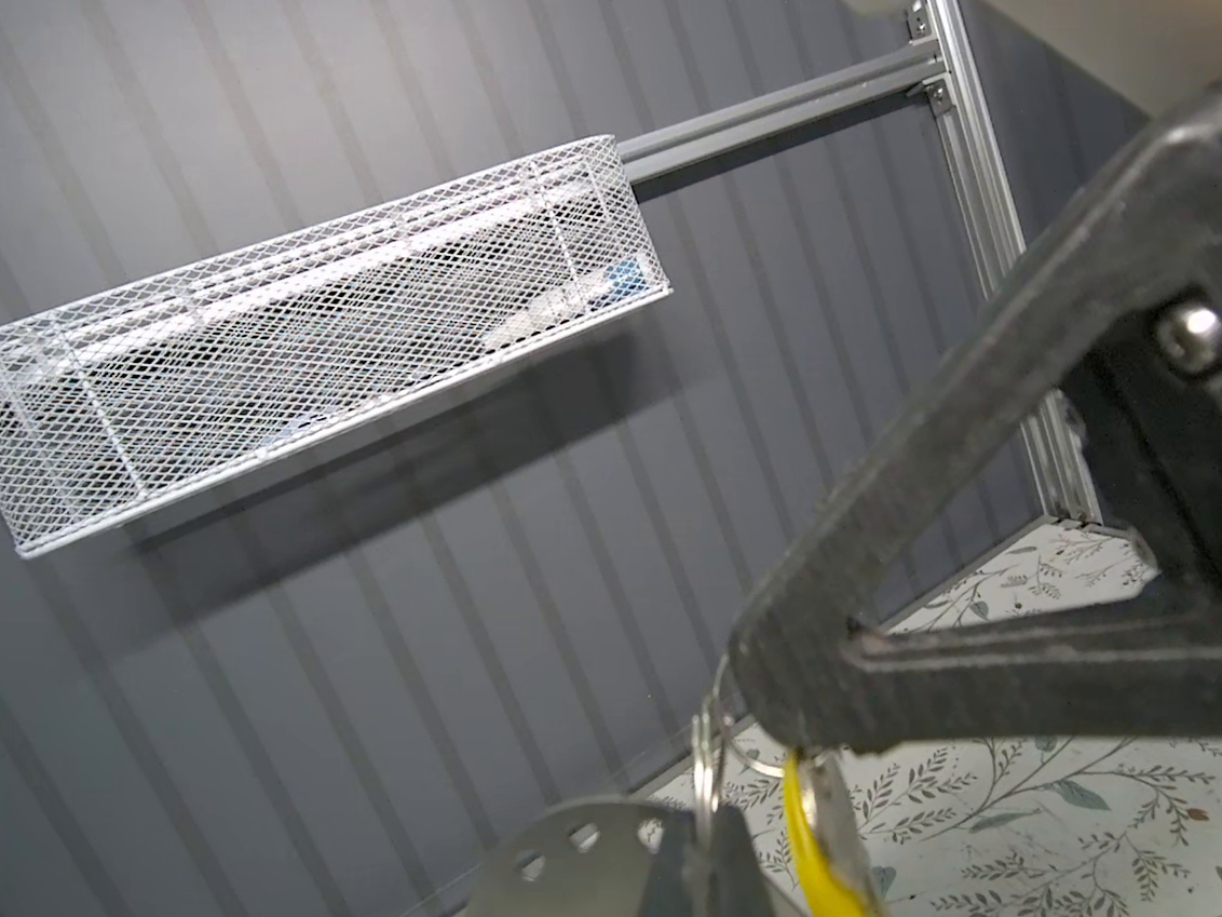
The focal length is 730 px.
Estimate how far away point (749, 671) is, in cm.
9.3
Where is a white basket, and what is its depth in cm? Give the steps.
Location: (135, 395)
Edges: (262, 242), (336, 434)
Size in pixels = √((336 − 262)² + (434 − 242)²) = 206 px
Actual size ≈ 11.4 cm
Depth = focal length × actual size ÷ size in pixels = 730 × 11.4 ÷ 206 = 40.4 cm
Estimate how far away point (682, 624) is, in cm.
65.4
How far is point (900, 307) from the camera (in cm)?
72.7
